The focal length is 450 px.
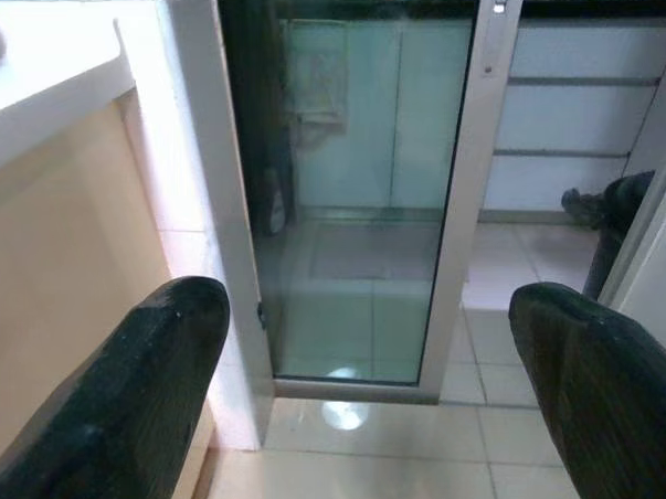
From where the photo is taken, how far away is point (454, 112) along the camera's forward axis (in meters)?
0.710

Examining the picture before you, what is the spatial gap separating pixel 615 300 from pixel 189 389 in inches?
36.26

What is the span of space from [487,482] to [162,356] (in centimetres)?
101.4

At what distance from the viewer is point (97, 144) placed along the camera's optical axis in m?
0.494

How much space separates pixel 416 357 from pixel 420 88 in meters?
0.604

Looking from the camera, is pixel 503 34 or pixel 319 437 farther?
pixel 319 437

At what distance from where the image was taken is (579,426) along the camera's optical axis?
0.246ft

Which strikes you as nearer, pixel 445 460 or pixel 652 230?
pixel 652 230

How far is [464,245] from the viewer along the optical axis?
824 mm

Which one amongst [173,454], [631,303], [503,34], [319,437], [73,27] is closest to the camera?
[173,454]

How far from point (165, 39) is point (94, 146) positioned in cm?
14.0

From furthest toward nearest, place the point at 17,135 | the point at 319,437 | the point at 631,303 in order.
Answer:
the point at 319,437 > the point at 631,303 > the point at 17,135

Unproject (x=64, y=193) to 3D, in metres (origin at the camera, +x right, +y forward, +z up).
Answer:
(-0.266, 0.445, 0.055)

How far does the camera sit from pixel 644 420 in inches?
2.42

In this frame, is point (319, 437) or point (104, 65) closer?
point (104, 65)

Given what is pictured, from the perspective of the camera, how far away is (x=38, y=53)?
0.467 m

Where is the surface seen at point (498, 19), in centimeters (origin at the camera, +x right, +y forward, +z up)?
(22.6, 60.3, 31.3)

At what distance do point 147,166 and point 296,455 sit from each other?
67.4 cm

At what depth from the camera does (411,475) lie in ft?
3.007

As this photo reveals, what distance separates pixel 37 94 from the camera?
0.384 m

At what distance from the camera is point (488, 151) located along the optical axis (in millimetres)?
710

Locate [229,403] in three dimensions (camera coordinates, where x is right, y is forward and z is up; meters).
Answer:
(-0.204, 0.884, -0.304)

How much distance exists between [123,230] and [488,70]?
0.552m
